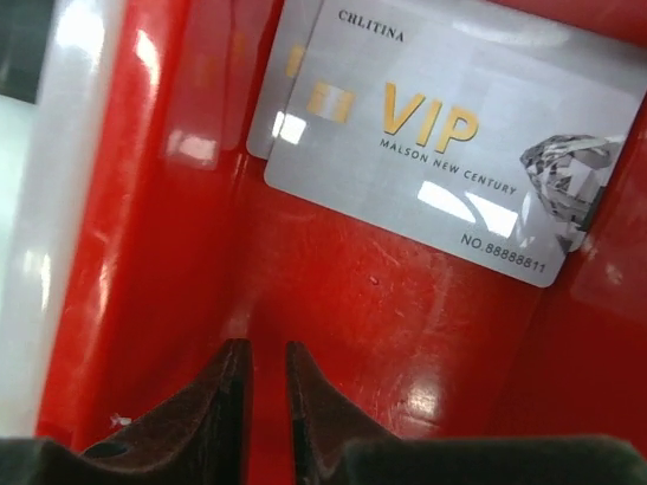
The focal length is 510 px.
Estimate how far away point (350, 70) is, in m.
0.139
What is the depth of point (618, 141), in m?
0.135
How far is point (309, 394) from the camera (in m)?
0.100
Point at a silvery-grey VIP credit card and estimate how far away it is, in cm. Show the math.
Position in the image: (461, 109)
Opposite edges: (302, 62), (609, 174)
Size in the image = sqrt((609 - 302)^2 + (174 - 62)^2) = 327 px
Physical size ≈ 8.9 cm
Distance from the camera = focal length * physical size / size in the image = 510 * 8.9 / 327 = 13.9 cm
